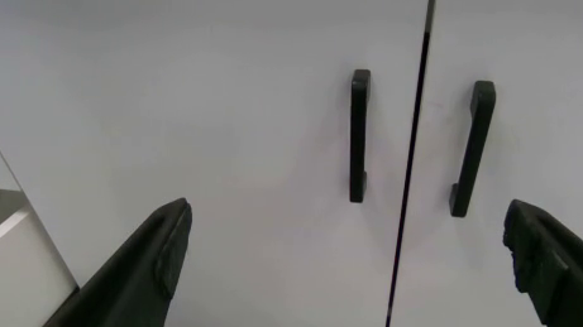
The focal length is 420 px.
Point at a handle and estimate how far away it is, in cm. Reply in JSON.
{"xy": [482, 104], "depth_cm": 27.5}
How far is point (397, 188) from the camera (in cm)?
35.9
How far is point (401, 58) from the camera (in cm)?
28.5
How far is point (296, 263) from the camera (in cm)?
44.1
